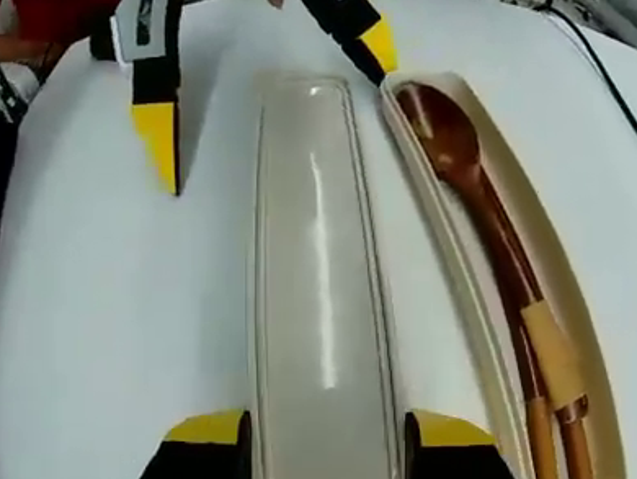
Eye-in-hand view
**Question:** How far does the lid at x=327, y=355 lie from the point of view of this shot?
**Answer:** 12.7 cm.

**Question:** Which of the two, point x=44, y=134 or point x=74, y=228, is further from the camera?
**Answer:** Point x=44, y=134.

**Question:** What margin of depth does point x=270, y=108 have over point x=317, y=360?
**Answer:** 6.2 cm.

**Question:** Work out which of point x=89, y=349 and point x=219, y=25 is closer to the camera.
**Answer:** Point x=89, y=349.

